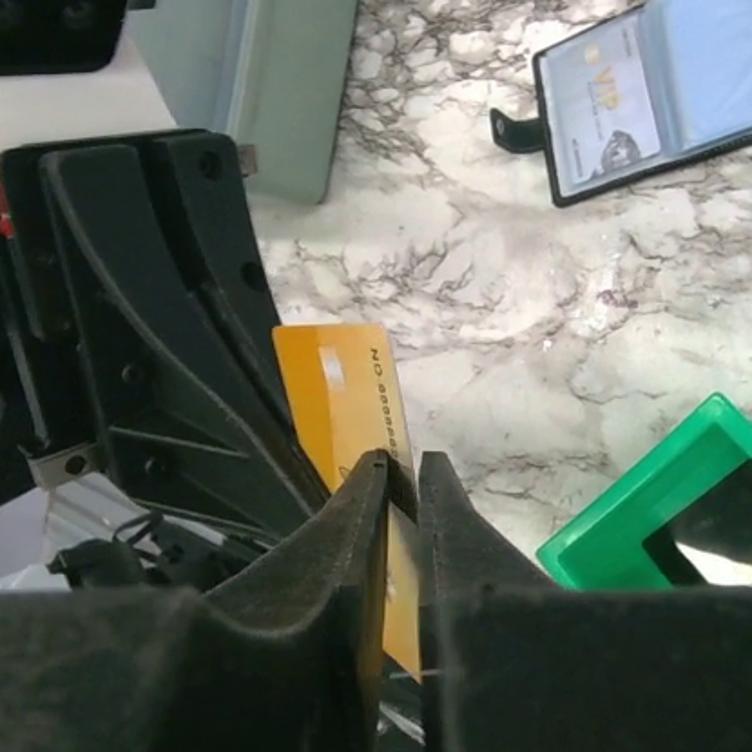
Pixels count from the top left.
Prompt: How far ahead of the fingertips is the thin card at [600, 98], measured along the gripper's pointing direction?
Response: 31.6 centimetres

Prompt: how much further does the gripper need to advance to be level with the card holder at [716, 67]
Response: 28.9 centimetres

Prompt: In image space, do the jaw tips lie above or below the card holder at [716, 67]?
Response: below

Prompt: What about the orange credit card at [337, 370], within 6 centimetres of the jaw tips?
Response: yes

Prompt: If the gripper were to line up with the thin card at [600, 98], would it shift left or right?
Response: right

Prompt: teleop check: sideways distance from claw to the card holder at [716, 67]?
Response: right by 15.7 centimetres

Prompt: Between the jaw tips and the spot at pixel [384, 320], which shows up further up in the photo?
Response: the spot at pixel [384, 320]

